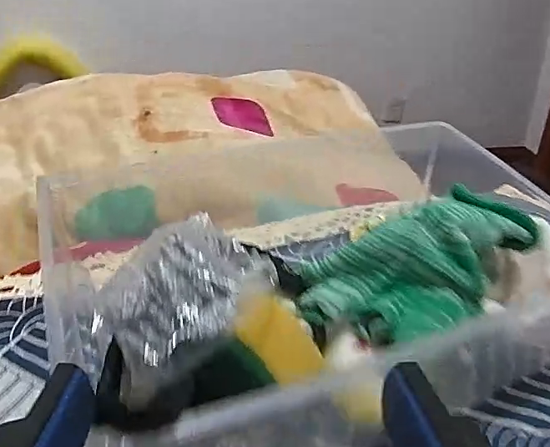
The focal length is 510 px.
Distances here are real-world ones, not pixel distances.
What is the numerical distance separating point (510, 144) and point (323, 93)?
179.6 cm

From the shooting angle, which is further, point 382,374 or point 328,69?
point 328,69

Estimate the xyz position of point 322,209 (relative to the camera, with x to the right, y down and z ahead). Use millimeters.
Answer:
(31, -9, 330)

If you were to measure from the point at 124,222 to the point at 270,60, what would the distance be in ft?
4.754

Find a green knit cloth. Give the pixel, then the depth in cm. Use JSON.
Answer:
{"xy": [415, 269], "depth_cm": 20.7}

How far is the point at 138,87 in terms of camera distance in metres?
0.747

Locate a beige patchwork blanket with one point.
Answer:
(139, 152)

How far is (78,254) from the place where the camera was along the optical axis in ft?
0.876

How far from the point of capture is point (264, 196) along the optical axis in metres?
0.307

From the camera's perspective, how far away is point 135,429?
0.430ft

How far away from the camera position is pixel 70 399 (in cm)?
9.6

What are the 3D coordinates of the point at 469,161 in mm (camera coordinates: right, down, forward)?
(124, -40, 309)

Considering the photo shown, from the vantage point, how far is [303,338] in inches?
7.14

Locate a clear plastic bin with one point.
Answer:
(515, 323)

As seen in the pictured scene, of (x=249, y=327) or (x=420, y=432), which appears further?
(x=249, y=327)

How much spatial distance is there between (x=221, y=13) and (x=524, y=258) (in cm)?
143.5

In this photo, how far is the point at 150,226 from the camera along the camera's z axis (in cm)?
28.0

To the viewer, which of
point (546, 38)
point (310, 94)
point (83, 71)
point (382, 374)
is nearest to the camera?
point (382, 374)

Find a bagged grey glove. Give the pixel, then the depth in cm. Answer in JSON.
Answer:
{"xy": [177, 290], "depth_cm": 17.3}

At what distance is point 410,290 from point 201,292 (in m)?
0.089

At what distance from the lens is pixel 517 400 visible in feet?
0.758
